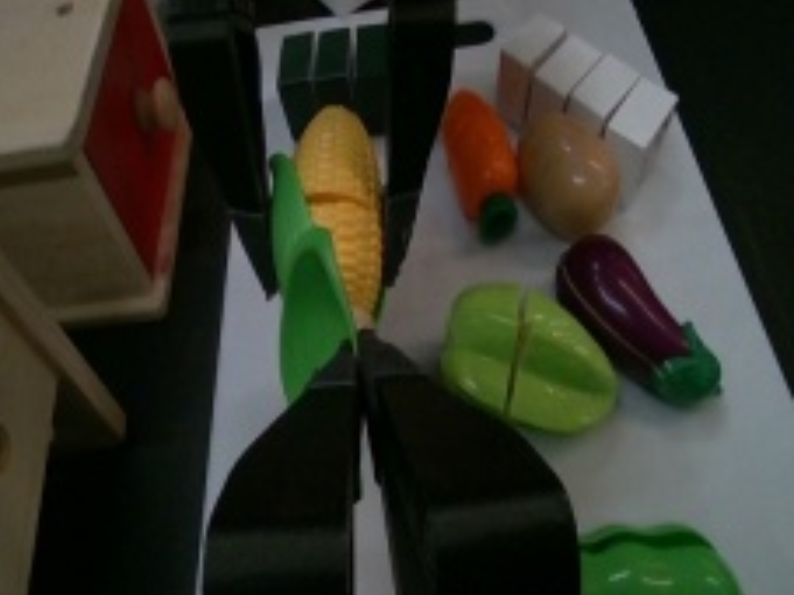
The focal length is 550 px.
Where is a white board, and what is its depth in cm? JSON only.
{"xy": [701, 239], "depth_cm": 26.2}
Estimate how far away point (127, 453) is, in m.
0.254
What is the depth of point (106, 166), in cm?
25.8
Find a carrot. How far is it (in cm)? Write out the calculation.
Pixel: (480, 159)
Edge pixels: (453, 171), (511, 159)
Size in pixels = √((511 - 453)² + (171 - 159)²) = 59 px
Physical size ≈ 2.9 cm
Distance = focal length · physical size / size in pixels = 550 · 2.9 / 59 = 27.0 cm
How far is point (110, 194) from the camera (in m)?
0.259
